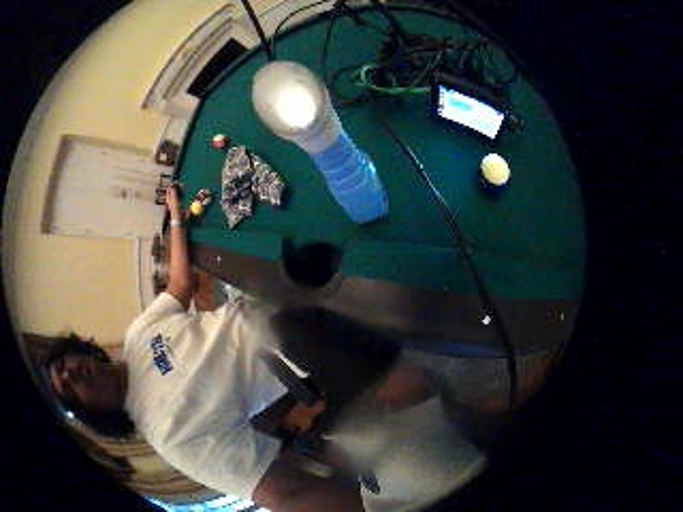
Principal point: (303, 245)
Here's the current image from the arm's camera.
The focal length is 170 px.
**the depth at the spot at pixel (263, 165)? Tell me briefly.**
38 cm, roughly.

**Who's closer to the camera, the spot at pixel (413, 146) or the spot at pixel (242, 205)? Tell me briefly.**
The spot at pixel (413, 146) is in front.

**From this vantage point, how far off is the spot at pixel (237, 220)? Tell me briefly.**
Around 45 cm.

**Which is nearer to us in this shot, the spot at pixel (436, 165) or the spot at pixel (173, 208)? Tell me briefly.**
the spot at pixel (436, 165)

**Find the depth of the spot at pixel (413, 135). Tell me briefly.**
The camera is 21 cm from the spot at pixel (413, 135).

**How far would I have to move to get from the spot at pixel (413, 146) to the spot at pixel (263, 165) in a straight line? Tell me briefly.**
Approximately 33 cm.

